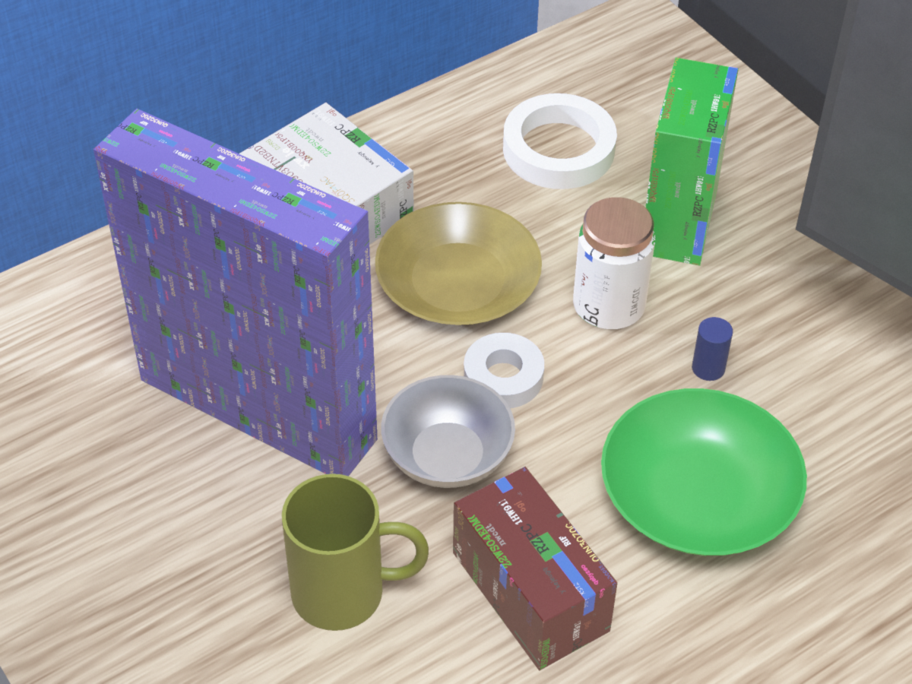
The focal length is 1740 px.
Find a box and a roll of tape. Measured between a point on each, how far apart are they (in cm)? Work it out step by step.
Box: at (533, 568), depth ≈ 129.9 cm
Roll of tape: at (510, 354), depth ≈ 150.9 cm
Offset across the image ≈ 15.9 cm
Depth offset = 150.9 - 129.9 = 21.0 cm
Distance = sqrt(offset across the image^2 + depth offset^2) = sqrt(15.9^2 + 21.0^2) = 26.3 cm
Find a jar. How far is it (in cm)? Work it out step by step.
Position in the image: (613, 263)
Opposite edges: (607, 328), (621, 198)
Size in pixels = sqrt((621 - 607)^2 + (328 - 198)^2) = 131 px
True size ≈ 12.0 cm
Distance from the camera = focal length * true size / size in pixels = 1740 * 12.0 / 131 = 159.4 cm
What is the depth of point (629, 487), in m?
1.422
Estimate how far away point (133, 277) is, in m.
1.389
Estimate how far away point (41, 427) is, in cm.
147.0
